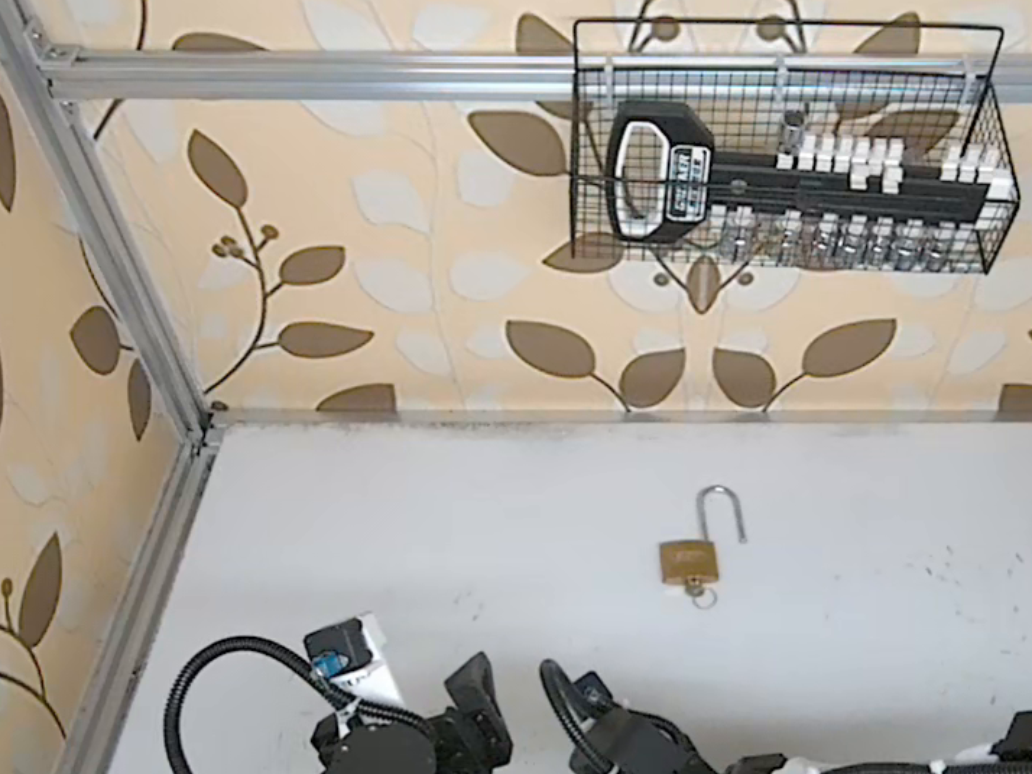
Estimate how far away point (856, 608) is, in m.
1.058
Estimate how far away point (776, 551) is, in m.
1.103
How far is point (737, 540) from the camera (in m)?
1.116
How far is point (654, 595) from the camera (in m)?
1.080
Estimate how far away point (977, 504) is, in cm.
113.5
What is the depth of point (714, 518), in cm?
113.5
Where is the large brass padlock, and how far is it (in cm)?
(682, 557), 108.4 cm
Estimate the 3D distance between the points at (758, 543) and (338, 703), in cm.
56.5
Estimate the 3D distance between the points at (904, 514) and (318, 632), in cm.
66.9
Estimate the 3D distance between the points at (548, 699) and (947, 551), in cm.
55.7
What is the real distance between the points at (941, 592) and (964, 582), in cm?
2.7
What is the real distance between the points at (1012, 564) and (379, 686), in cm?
69.4
